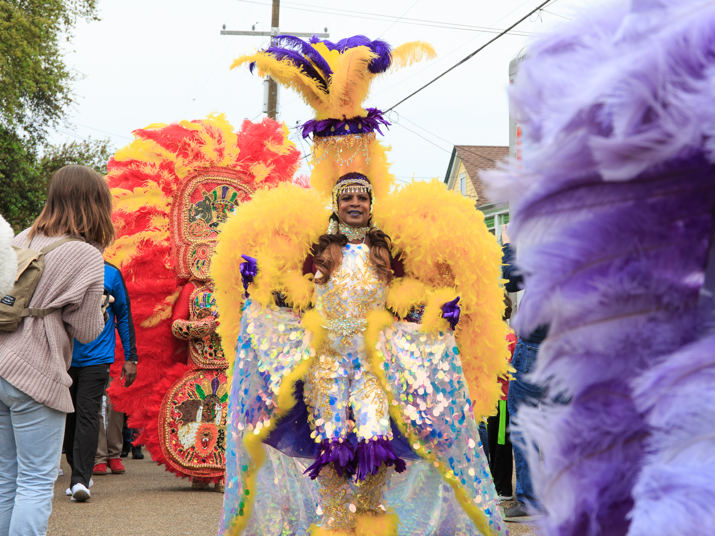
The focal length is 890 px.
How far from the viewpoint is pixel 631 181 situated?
62.8 inches

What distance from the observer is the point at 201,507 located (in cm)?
630

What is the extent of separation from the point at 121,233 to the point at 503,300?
4.04 metres

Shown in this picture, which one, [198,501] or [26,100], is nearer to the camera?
[198,501]

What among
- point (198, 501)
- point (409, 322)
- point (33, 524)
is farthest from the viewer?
point (198, 501)

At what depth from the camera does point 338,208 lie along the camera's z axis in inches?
192

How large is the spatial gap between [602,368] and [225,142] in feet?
20.9

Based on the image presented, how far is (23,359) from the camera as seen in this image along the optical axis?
344 cm

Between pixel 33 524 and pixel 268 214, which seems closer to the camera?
pixel 33 524

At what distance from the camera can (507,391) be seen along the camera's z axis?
7102 millimetres

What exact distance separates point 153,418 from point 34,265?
13.3 ft

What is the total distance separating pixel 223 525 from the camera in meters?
4.66

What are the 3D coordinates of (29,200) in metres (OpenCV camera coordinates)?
(-9.50, -1.95, 26.11)

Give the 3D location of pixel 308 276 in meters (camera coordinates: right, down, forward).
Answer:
(-0.27, 0.05, 4.84)

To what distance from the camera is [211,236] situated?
25.0 ft

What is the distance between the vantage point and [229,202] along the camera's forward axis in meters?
7.65

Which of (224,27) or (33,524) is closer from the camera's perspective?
(33,524)

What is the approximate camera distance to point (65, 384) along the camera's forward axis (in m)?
3.50

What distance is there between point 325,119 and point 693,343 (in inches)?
144

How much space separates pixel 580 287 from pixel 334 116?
3.40 metres

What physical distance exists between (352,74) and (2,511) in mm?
2738

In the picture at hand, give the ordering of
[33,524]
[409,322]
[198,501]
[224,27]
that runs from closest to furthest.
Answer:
[33,524] < [409,322] < [198,501] < [224,27]

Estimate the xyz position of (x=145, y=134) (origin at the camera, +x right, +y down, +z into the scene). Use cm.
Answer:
(-185, -117, 784)
